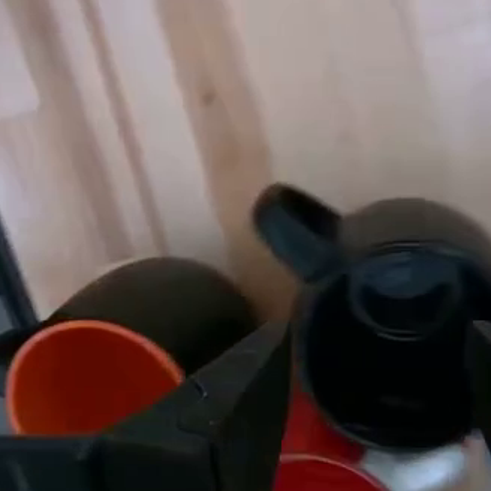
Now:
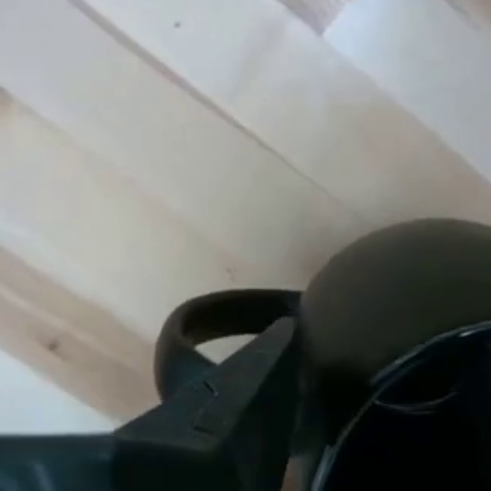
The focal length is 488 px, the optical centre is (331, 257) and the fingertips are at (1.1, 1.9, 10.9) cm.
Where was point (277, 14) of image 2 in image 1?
[484, 11]
